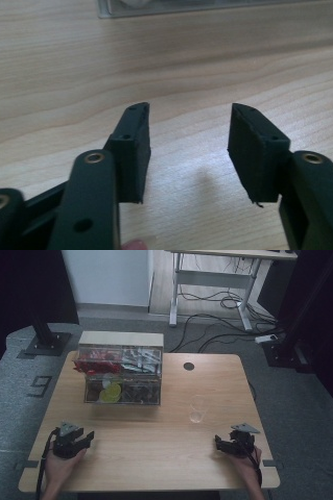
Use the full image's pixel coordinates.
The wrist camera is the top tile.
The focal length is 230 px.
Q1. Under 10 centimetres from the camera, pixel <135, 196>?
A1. Yes.

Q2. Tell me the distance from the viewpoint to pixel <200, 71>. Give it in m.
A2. Close to 0.164 metres.

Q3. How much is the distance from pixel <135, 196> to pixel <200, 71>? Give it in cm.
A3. Looks like 11.0 centimetres.

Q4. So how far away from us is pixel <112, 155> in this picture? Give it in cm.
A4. Pixel <112, 155> sits about 7.5 centimetres away.

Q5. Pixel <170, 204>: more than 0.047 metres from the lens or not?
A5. Yes.

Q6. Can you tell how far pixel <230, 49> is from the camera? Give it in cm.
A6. Somewhere near 17.8 centimetres.

